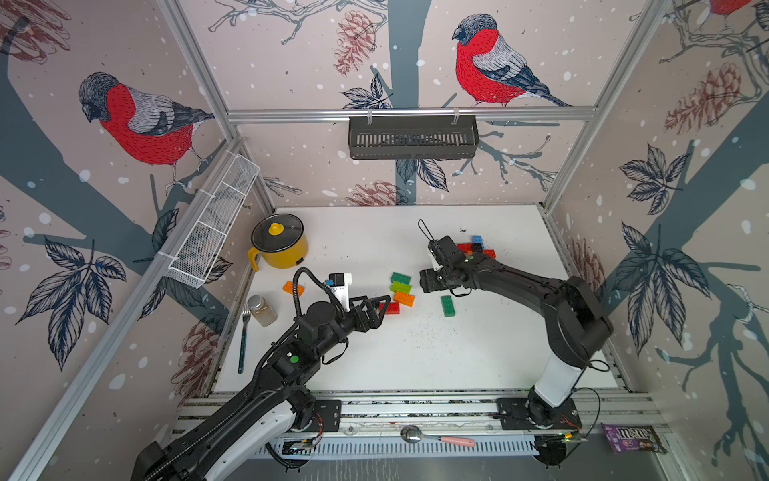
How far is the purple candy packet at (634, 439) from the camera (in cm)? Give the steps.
Actual span ≈ 12.3 cm
Edge pixels: (607, 438), (660, 440)
Apparent span = √((660 − 607)² + (440 − 438)²) = 53 px
Focal length ≈ 290 px
Depth = focal length × actual span / apparent span = 290 × 12.3 / 53 = 67.3 cm
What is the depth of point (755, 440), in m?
0.547
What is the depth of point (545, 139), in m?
1.039
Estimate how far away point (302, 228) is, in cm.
100.9
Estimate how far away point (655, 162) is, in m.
0.714
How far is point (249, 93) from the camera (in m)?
0.902
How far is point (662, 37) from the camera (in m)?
0.730
